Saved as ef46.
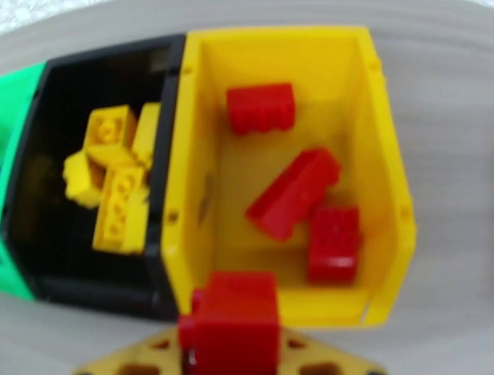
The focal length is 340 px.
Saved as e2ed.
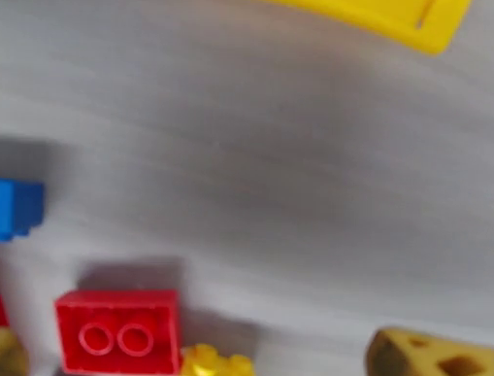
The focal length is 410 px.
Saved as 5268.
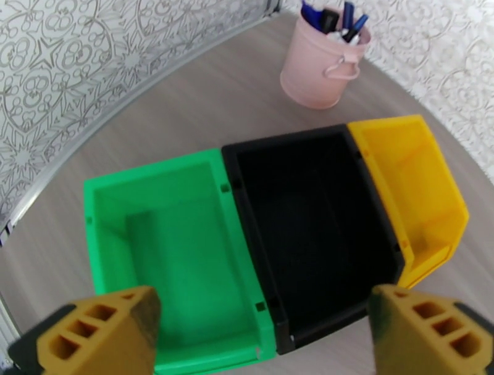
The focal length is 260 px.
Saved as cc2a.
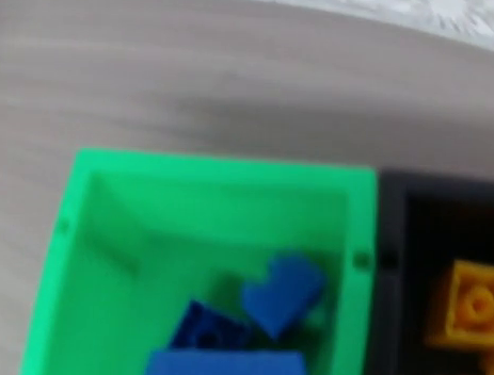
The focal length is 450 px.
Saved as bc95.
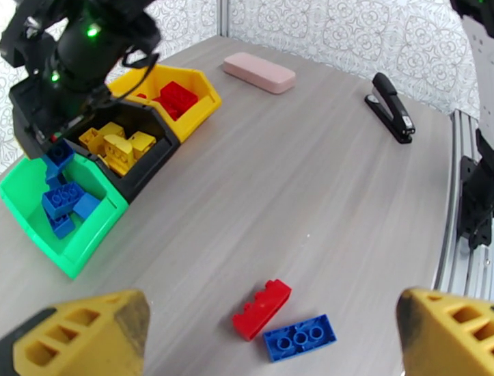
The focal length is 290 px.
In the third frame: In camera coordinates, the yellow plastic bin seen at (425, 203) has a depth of 27 cm.
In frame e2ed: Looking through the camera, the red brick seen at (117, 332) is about 15 cm away.
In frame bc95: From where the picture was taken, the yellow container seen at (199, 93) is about 46 cm away.
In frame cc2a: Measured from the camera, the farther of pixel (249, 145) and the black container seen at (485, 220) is pixel (249, 145).
